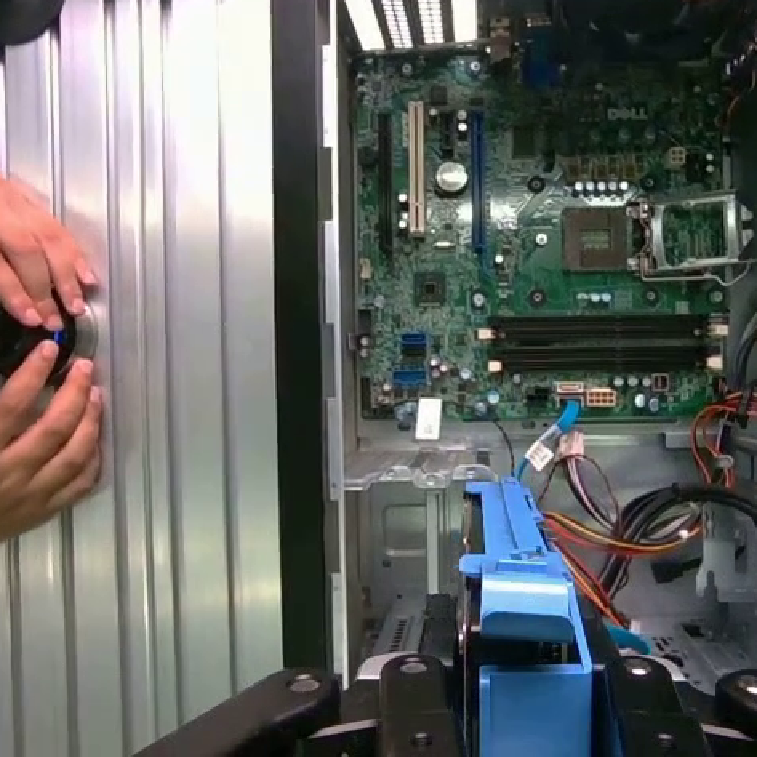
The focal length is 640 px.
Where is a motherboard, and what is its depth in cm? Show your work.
Location: (506, 304)
Opposite edges: (540, 72), (540, 416)
Apparent span = 416 − 72 = 344 px
Real span ≈ 22.6 cm
Depth = focal length × real span / apparent span = 640 × 22.6 / 344 = 42.0 cm
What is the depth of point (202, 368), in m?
0.442
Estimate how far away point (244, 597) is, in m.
0.444
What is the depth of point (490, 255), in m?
0.417
